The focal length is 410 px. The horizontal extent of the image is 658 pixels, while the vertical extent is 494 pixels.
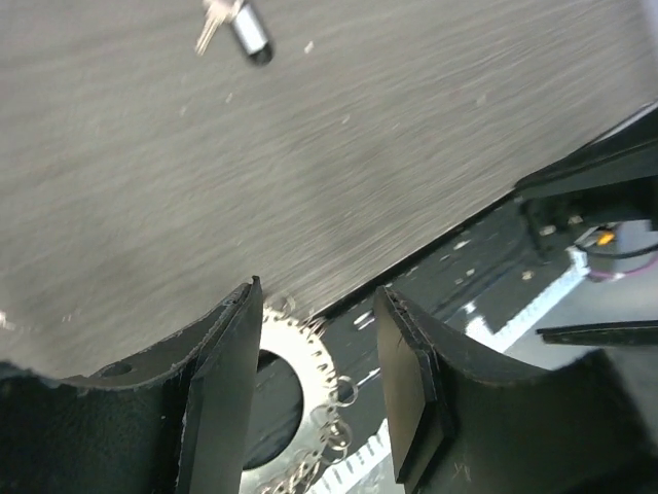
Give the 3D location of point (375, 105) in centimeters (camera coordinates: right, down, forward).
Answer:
(3.9, -12.2, 34.2)

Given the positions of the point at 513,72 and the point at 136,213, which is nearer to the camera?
the point at 136,213

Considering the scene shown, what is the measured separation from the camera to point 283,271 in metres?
0.303

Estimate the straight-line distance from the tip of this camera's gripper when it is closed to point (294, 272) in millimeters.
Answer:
159

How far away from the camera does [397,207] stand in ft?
1.146

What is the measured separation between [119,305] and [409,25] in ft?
1.085

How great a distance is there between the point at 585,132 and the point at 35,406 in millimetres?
567

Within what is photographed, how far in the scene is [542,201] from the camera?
42.0cm

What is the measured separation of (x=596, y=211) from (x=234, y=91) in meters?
0.388

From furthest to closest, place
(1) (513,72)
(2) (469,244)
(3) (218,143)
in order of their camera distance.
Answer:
(1) (513,72)
(2) (469,244)
(3) (218,143)

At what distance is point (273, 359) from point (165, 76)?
0.211 meters

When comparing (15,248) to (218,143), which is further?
(218,143)

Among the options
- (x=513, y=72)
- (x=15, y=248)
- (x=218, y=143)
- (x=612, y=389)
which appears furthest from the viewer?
(x=513, y=72)

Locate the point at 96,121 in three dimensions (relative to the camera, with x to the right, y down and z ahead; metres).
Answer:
(-0.147, -0.080, 0.251)

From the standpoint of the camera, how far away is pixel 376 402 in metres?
0.333

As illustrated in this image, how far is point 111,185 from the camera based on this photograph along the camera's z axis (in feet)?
0.834

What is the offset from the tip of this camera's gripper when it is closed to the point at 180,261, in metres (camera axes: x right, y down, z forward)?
(-0.097, -0.010, 0.122)

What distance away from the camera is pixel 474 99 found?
1.289 ft

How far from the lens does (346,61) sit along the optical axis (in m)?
0.331

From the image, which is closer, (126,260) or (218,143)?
(126,260)

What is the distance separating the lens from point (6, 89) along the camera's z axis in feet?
0.758

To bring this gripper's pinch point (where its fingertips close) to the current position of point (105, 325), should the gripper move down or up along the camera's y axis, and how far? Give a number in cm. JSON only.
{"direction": "down", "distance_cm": 3.0}

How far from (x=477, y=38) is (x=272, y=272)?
0.310 meters

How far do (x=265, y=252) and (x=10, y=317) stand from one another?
0.157m

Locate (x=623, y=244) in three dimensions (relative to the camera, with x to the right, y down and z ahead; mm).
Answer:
(368, -6, 500)

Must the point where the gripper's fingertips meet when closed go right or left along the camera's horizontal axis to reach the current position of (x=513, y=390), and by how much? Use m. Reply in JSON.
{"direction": "right", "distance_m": 0.025}

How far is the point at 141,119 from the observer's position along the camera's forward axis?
0.262 meters
